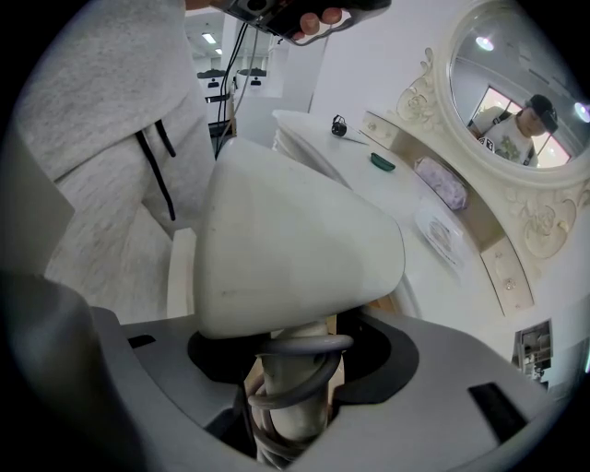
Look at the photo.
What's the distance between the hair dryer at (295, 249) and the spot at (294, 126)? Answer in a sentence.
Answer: My estimate is 362 millimetres.
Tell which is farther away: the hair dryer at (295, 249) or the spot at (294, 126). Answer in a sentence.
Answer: It's the spot at (294, 126).
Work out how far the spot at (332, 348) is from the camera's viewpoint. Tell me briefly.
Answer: Close to 60 millimetres.
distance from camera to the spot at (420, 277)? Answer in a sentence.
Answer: It's 111 millimetres away.
